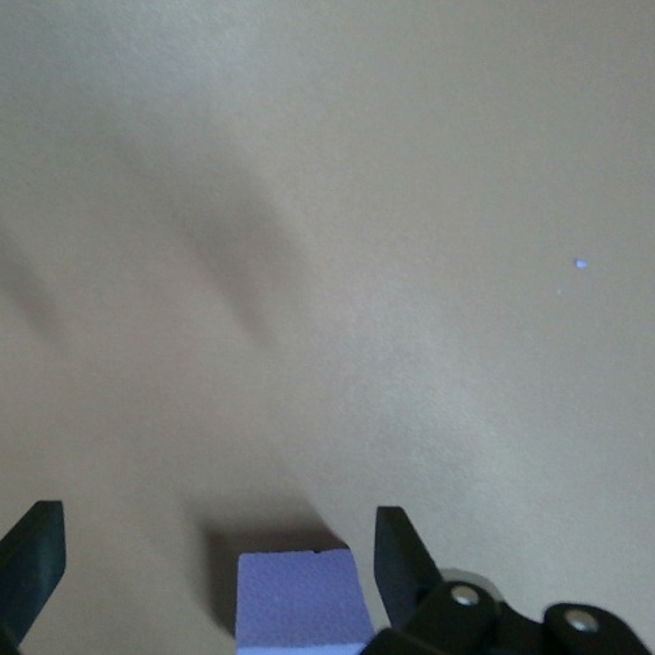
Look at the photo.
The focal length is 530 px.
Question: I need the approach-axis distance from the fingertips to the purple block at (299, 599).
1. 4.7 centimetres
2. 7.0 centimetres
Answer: 2. 7.0 centimetres

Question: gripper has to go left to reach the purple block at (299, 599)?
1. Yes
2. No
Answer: 2. No

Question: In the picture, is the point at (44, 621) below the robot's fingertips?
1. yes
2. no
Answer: 1. yes

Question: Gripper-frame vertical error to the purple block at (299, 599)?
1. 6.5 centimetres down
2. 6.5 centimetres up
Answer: 1. 6.5 centimetres down

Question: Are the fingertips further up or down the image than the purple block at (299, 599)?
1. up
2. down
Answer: 1. up

